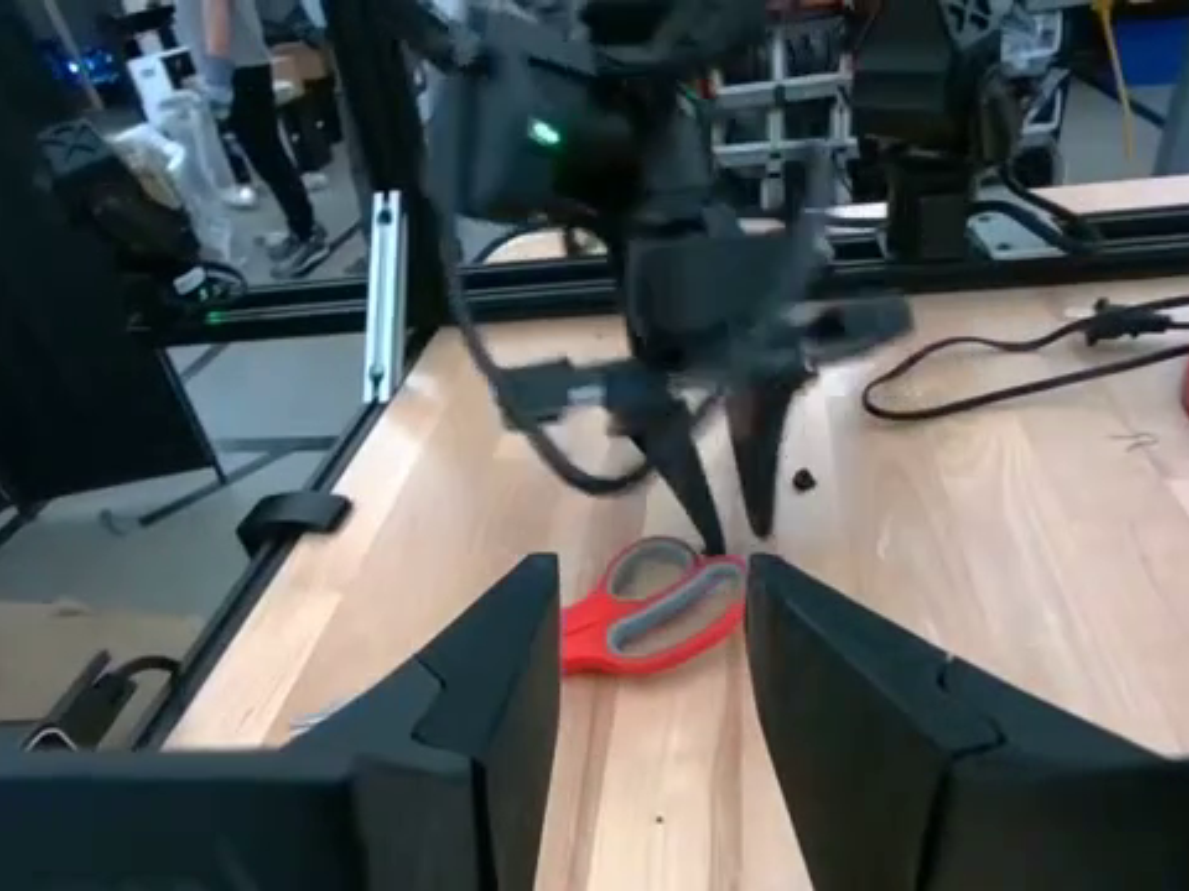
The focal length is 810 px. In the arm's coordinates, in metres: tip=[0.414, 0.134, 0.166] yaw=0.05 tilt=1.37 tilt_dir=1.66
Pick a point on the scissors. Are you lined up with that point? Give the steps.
Scissors: pixel (647, 610)
Where the gripper would land if lowered vertically: below the image
Offset right in the image ≈ -0.008 m
Offset up in the image ≈ 0.165 m
Image right, in the arm's axes = (cos(yaw), sin(yaw)) = (cos(0.05), sin(0.05)) = (0.999, 0.050)
Image up, in the arm's axes = (-sin(yaw), cos(yaw)) = (-0.050, 0.999)
Move = offset right × image right + offset up × image up = -0.008 × (0.999, 0.050) + 0.165 × (-0.050, 0.999) = (-0.016, 0.164) m
Target = tip + move = (0.414, 0.134) + (-0.016, 0.164) = (0.398, 0.298) m
Length of the move = √((-0.016)² + 0.164²) = 0.165 m
Lined up (within 0.02 m)? 0.165 ≥ 0.02, so no
